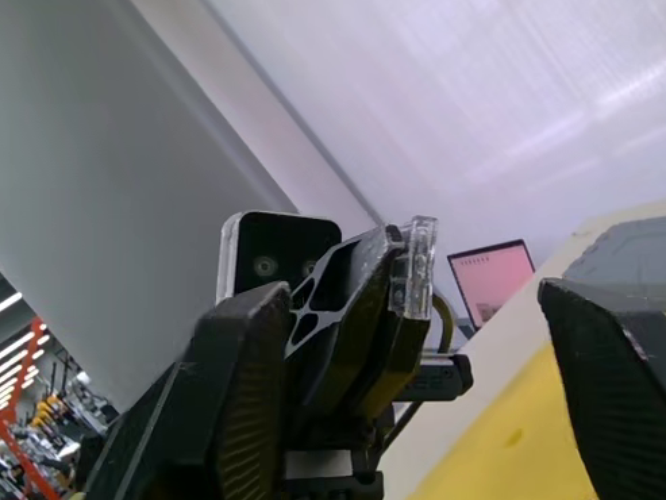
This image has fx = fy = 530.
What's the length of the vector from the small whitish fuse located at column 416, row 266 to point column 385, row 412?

5.0 centimeters

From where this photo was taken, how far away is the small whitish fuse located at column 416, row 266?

10.5 centimeters

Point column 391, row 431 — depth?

14.3 centimeters

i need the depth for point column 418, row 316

10.2 centimeters

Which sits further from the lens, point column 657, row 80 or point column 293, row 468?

point column 657, row 80

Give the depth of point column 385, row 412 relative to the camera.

13.6 centimeters

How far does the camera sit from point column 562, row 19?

76.9 centimeters

